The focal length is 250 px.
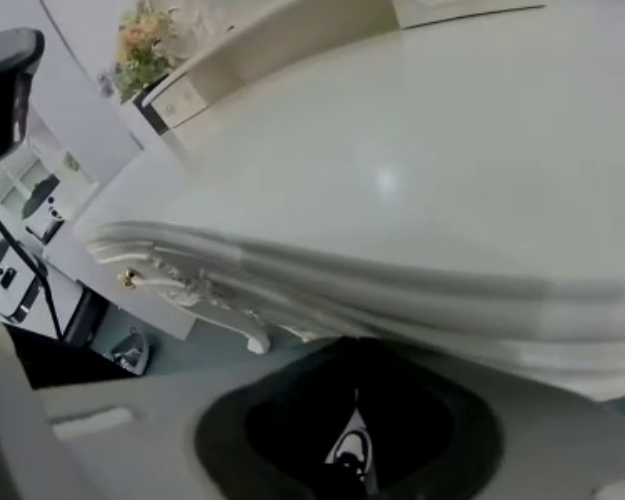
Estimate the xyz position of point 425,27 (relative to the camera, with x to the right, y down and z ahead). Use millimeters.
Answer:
(120, -251, 198)

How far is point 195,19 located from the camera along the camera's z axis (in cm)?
38.6

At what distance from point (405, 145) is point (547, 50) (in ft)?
0.443

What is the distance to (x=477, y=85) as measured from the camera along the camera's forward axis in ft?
0.356

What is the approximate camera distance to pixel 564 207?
5.2 cm

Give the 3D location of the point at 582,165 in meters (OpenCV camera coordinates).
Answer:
(0.091, -0.026, 0.052)

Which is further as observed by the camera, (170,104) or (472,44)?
(170,104)

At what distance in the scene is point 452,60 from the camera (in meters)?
0.127

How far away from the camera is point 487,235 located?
2.53 inches

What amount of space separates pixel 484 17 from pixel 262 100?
0.893ft

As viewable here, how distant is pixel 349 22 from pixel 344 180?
1.100ft

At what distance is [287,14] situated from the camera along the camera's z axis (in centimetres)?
28.4

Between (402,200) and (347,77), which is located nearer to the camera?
(402,200)

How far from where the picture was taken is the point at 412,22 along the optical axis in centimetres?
20.6

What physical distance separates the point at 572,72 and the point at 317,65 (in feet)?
0.908

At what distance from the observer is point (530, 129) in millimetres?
74

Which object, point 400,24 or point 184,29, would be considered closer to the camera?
point 400,24

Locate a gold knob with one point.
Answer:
[127,277]
